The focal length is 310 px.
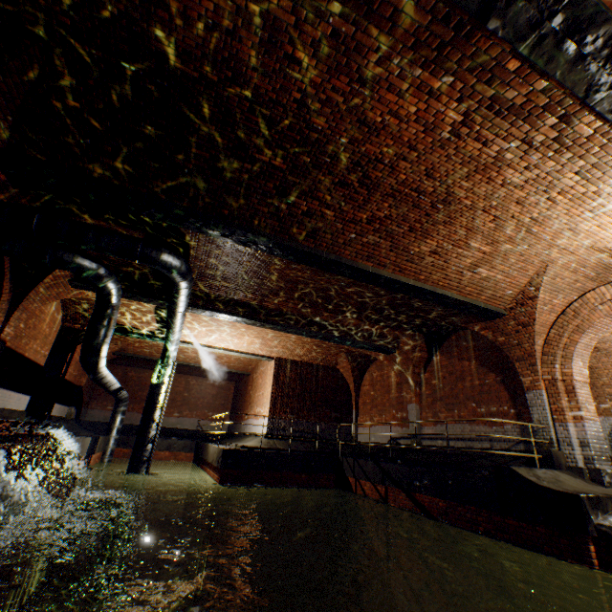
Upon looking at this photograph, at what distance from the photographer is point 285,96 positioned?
4.25 metres

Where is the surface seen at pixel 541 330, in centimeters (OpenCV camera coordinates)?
(675, 70, 877)

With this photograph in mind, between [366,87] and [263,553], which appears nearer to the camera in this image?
[366,87]

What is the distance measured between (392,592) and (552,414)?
6.97 meters

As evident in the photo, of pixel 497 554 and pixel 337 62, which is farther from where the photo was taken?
pixel 497 554

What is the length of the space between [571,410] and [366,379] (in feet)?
31.2

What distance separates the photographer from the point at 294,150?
5.04 metres

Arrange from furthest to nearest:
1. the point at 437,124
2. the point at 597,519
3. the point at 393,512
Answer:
the point at 393,512
the point at 597,519
the point at 437,124

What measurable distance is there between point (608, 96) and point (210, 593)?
14848mm

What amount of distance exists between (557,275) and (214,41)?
8775mm

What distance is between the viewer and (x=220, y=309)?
10.7 m

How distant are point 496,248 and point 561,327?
3719 mm

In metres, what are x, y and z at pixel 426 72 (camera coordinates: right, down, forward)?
(1.45, -2.83, 3.70)

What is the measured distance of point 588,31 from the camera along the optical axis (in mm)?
3004

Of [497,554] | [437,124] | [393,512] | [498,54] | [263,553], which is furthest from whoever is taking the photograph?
[263,553]

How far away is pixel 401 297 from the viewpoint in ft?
30.1

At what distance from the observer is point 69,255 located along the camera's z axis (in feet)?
23.2

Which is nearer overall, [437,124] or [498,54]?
[498,54]

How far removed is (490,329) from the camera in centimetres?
968

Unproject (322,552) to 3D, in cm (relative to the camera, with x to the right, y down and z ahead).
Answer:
(64, 949, 1179)

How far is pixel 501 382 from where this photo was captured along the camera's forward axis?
9836 mm

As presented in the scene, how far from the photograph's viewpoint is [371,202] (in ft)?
19.5

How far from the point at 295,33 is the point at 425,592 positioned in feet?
39.9
